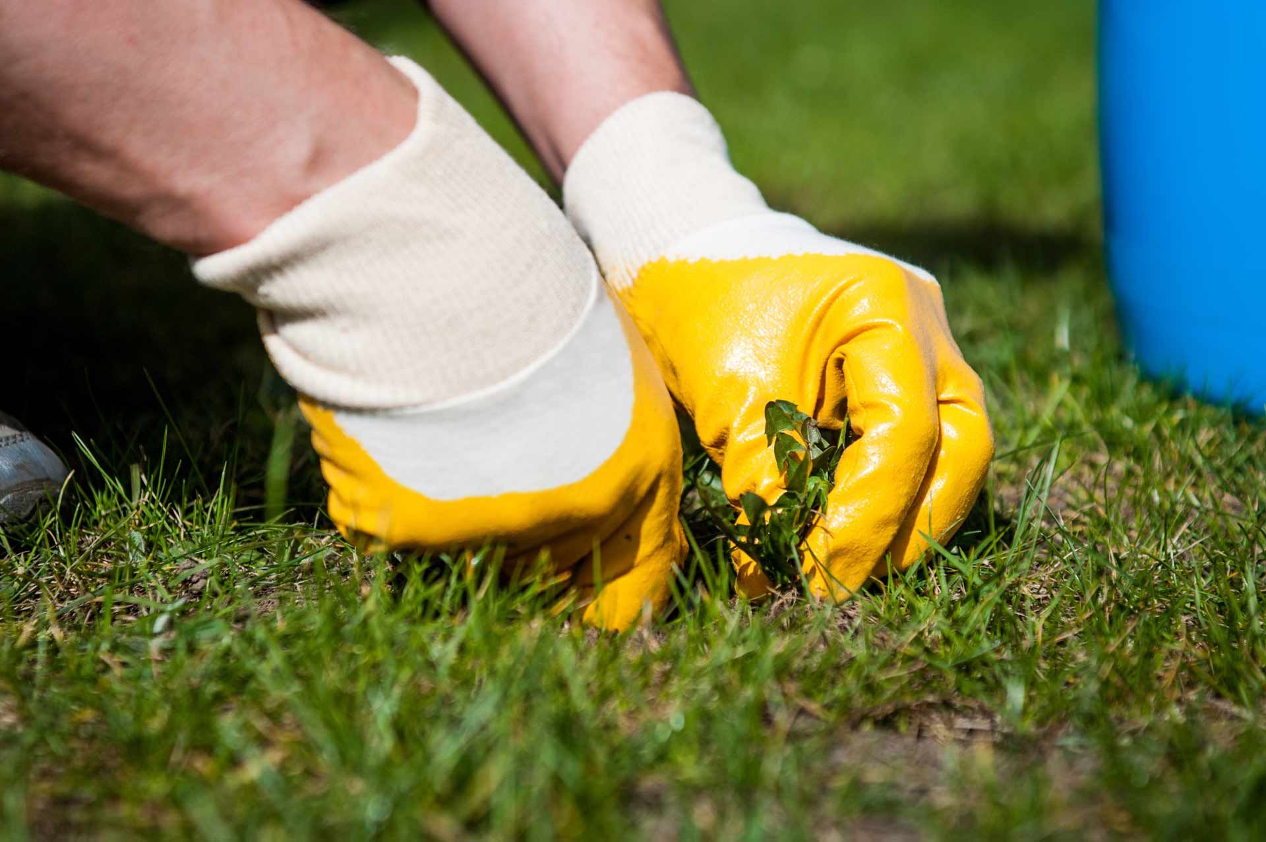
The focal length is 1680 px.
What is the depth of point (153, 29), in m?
0.520
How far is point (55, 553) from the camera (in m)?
0.629
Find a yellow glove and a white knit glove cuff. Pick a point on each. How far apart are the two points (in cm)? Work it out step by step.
Yellow glove: pixel (467, 367), depth ≈ 54.9 cm
White knit glove cuff: pixel (414, 271), depth ≈ 54.3 cm
Offset across the image ≈ 3.5 cm
Depth offset = 54.9 - 54.3 = 0.6 cm
Total distance = √(offset across the image² + depth offset²) = √(3.5² + 0.6²) = 3.6 cm
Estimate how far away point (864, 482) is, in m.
0.597
